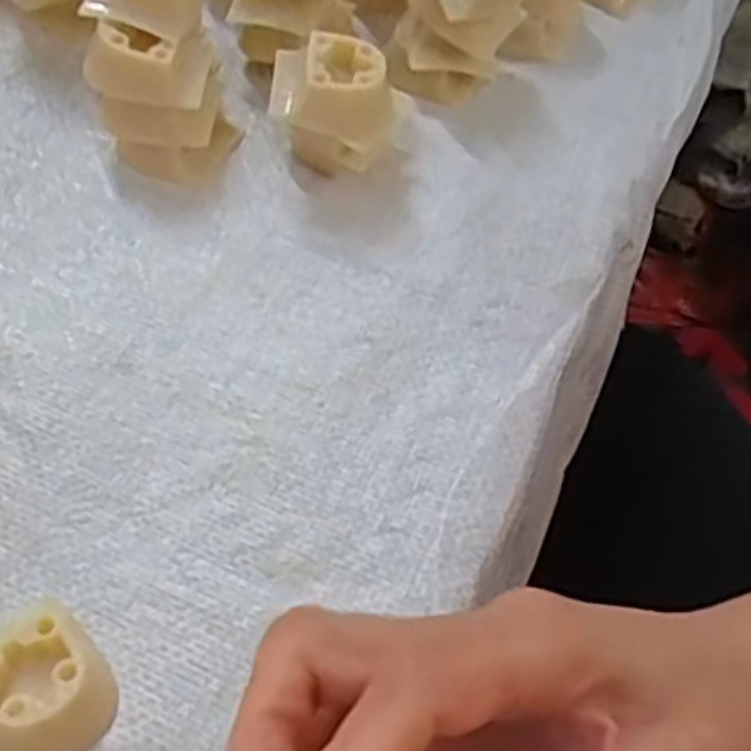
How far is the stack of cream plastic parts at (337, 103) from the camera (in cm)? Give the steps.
Endpoints: (330, 32), (330, 175)
Physical size ≈ 5.5 cm
Apparent size = 175 - 32 = 143 px
Focal length ≈ 960 px
Depth = focal length · physical size / apparent size = 960 · 5.5 / 143 = 36.9 cm
